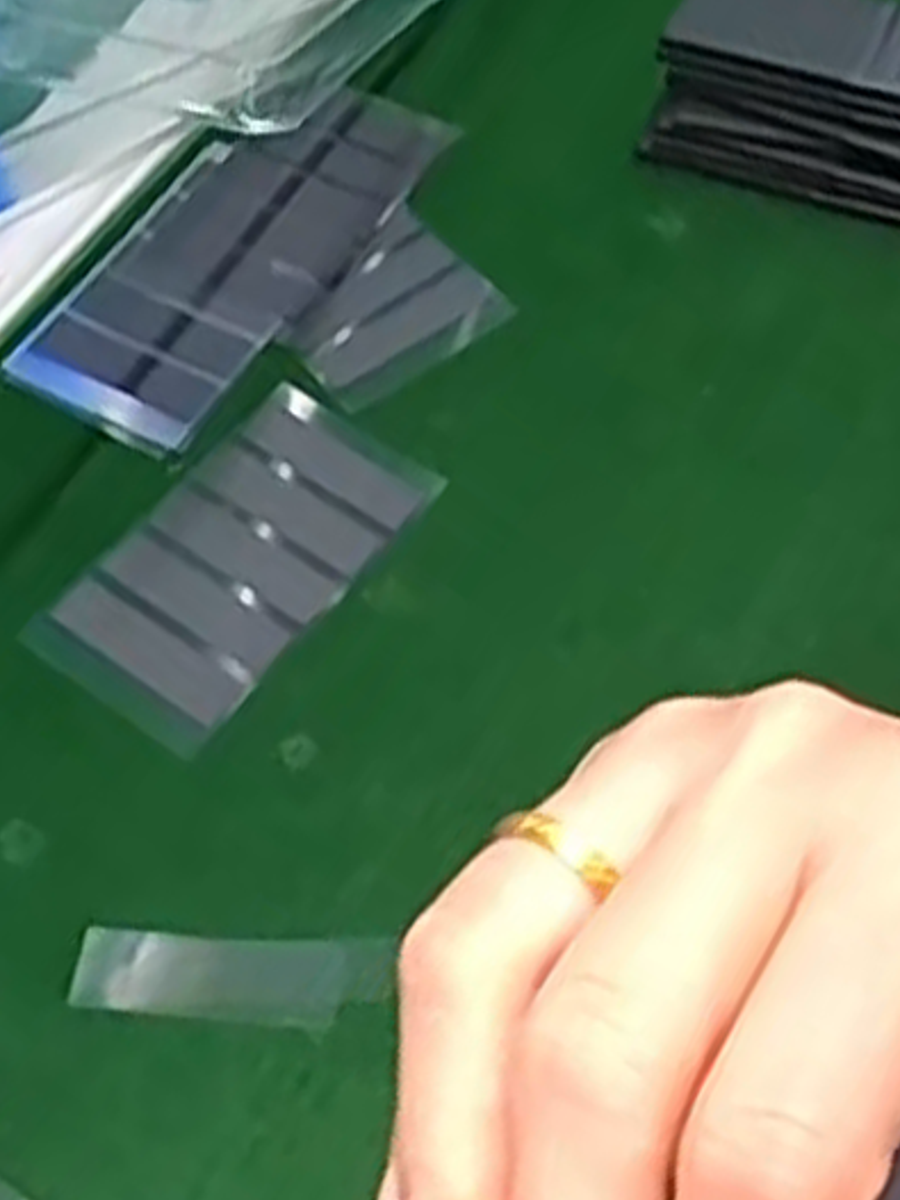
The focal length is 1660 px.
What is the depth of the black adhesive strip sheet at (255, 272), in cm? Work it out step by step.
Opposite edges: (383, 99), (82, 416)
True size ≈ 11.0 cm
Size in pixels = √((383 - 82)² + (416 - 99)²) = 437 px
Depth = focal length · true size / size in pixels = 1660 · 11.0 / 437 = 41.8 cm
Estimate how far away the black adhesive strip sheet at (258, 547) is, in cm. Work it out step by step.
Opposite edges: (354, 428), (103, 699)
True size ≈ 8.2 cm
Size in pixels = √((354 - 103)² + (699 - 428)²) = 369 px
Depth = focal length · true size / size in pixels = 1660 · 8.2 / 369 = 36.9 cm
